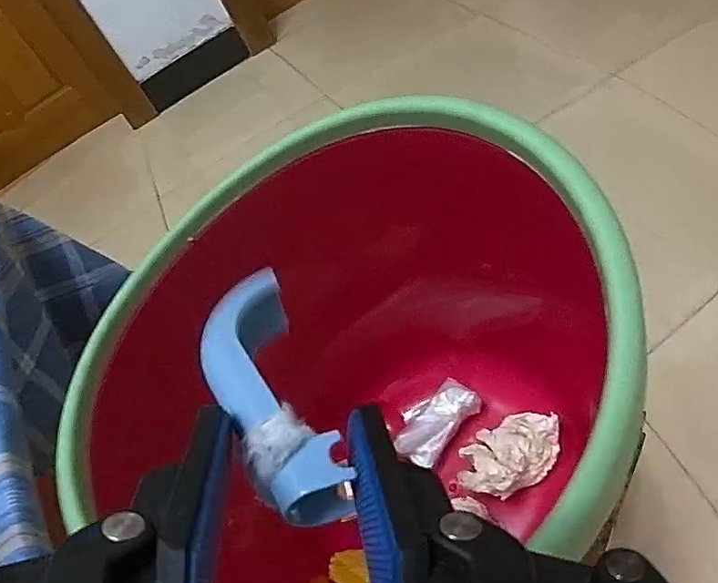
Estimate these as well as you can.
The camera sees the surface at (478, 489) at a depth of 14.2 inches.
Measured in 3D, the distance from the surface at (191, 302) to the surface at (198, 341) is 0.9 inches.
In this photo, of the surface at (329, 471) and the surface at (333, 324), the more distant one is the surface at (333, 324).
